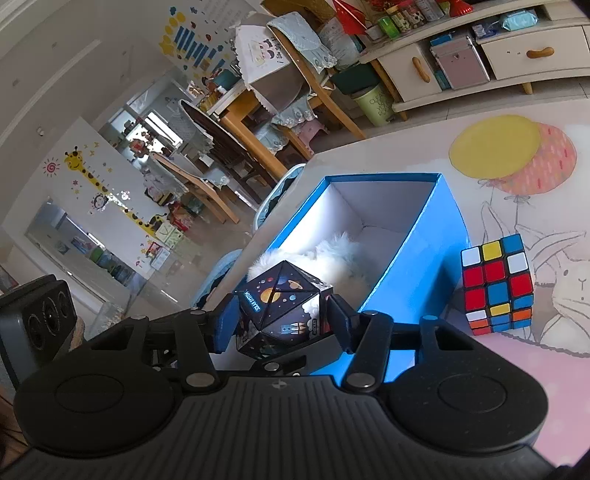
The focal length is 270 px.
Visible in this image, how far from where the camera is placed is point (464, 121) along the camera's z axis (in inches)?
12.94

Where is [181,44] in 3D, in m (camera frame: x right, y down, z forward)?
(-1.020, -1.910, 2.152)

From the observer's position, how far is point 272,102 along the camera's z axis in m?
1.49

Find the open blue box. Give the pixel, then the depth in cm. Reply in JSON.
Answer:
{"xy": [448, 218], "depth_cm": 18.6}

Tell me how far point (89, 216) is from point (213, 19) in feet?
9.31

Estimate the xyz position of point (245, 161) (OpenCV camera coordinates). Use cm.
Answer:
(-24.7, -48.6, 179.0)

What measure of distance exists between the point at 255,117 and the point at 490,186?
1.68 meters

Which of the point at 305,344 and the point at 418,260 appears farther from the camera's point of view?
the point at 418,260

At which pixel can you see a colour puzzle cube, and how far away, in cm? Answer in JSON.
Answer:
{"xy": [496, 284], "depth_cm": 13.7}

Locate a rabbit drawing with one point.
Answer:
[570,292]

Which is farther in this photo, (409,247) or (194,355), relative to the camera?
(409,247)

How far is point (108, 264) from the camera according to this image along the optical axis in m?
3.92

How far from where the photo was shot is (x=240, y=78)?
1466mm

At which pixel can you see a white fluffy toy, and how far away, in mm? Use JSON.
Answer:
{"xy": [332, 255], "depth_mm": 248}

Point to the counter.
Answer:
(562, 394)

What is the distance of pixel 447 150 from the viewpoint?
327 mm

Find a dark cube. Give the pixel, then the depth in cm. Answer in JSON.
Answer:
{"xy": [280, 307], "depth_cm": 13.2}

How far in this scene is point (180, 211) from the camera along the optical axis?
3.35 m

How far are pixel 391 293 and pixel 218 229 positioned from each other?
253.3cm

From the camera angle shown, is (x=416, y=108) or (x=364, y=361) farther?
(x=416, y=108)

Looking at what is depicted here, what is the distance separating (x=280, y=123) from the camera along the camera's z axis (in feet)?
5.26

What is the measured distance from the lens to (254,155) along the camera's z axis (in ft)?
5.46

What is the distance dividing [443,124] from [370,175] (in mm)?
237
